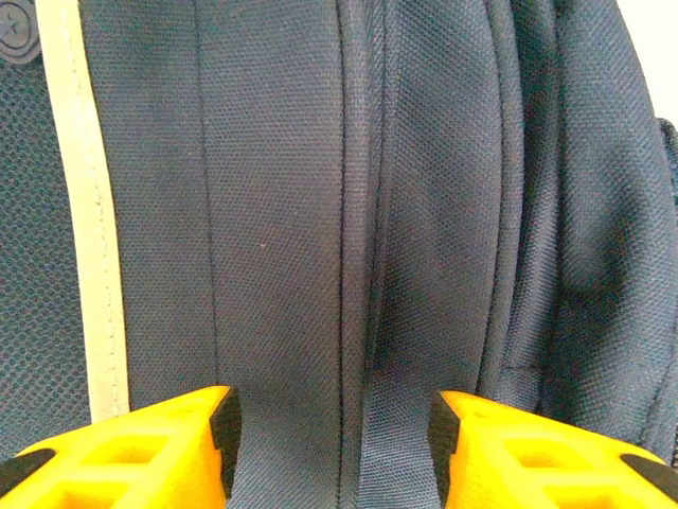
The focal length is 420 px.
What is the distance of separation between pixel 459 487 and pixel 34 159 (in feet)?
0.396

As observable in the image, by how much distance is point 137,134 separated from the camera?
97mm

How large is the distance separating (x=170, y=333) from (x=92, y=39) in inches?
2.95

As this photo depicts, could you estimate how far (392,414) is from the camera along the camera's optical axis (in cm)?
12.4

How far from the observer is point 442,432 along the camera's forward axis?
0.280ft

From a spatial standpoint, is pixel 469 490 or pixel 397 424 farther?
pixel 397 424

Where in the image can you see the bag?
(350, 211)

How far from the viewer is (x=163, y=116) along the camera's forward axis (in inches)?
3.75

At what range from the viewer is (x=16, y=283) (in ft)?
0.353

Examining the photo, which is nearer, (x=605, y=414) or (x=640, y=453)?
(x=640, y=453)

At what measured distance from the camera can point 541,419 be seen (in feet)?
0.247

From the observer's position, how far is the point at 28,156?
102 millimetres

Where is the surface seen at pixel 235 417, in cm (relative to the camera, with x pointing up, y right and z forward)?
(-3.5, -2.1, 9.1)

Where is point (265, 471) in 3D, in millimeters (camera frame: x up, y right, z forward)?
(-64, -20, 123)

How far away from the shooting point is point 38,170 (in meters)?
0.103

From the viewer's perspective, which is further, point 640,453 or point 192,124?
point 192,124

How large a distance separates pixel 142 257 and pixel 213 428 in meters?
0.054
